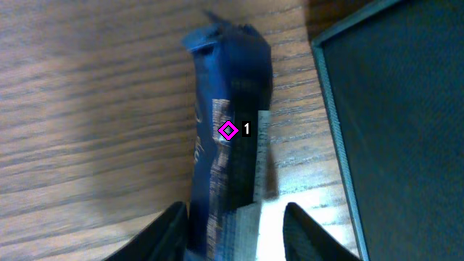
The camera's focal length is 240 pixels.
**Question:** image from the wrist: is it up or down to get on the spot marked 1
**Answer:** up

